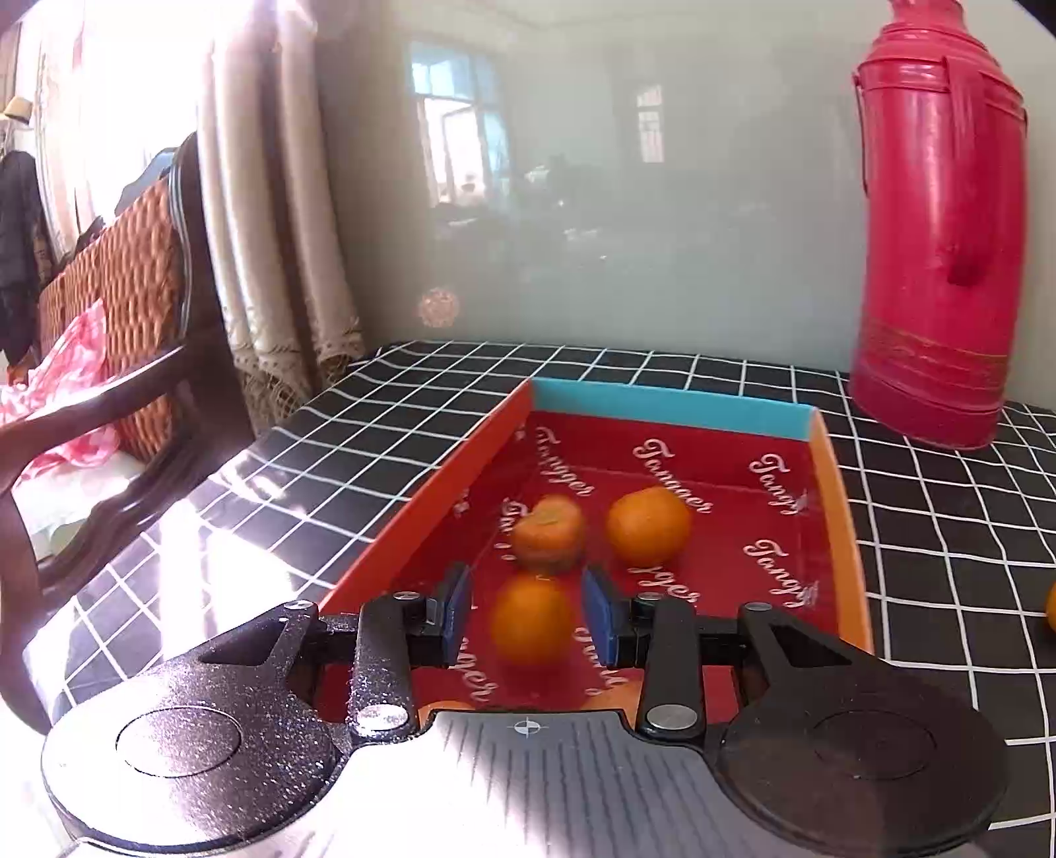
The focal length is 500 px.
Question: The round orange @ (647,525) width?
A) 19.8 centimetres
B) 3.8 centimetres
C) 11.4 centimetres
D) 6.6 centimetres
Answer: B) 3.8 centimetres

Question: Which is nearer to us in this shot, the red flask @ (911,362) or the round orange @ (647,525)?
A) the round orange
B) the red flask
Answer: A) the round orange

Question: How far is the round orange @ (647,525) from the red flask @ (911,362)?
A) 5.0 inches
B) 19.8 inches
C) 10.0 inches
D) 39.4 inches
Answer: C) 10.0 inches

